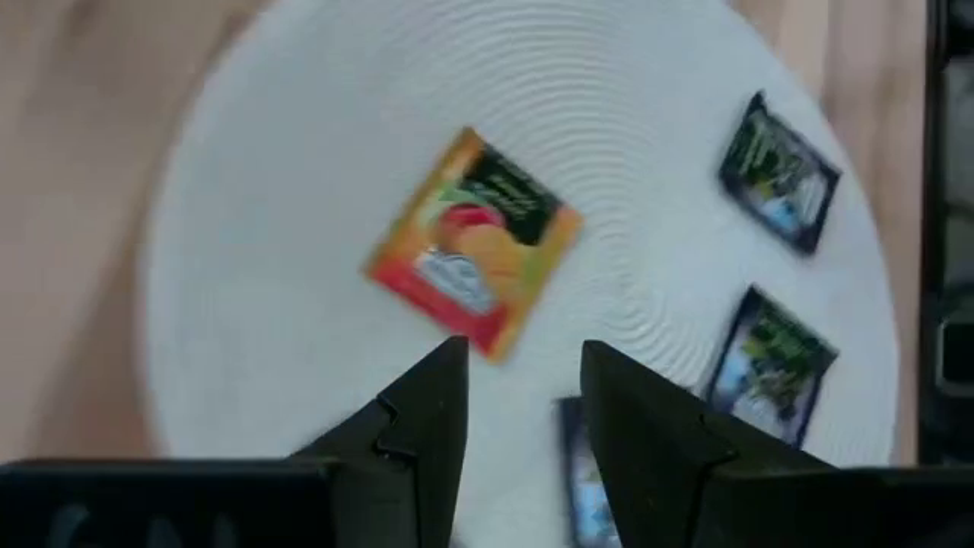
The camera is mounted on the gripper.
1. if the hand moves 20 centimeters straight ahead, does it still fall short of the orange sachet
No
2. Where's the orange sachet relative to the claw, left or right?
Pretty sure it's left.
